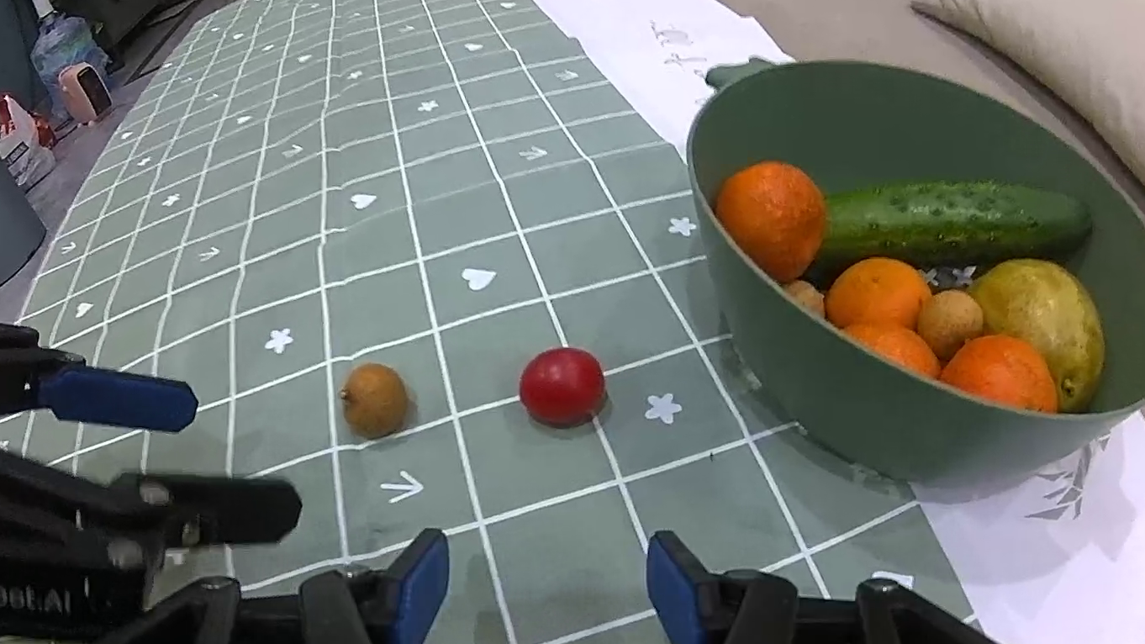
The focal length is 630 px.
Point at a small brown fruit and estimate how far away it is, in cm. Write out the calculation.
Location: (374, 394)
Edge pixels: (365, 364), (384, 436)
Span in pixels = sqrt((384 - 365)^2 + (436 - 364)^2) = 74 px
Actual span ≈ 2.7 cm
Distance from the camera = focal length * actual span / span in pixels = 630 * 2.7 / 74 = 23.0 cm
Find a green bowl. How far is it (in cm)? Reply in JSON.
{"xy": [855, 125], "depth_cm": 24.4}
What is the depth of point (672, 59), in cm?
40.7
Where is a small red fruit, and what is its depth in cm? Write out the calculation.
Location: (561, 387)
Edge pixels: (519, 386), (604, 386)
Span in pixels = 604 - 519 = 85 px
Actual span ≈ 2.9 cm
Distance from the camera = focal length * actual span / span in pixels = 630 * 2.9 / 85 = 21.5 cm
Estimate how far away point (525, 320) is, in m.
0.265
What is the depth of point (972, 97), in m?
0.215
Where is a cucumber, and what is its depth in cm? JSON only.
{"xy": [930, 224], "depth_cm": 21.1}
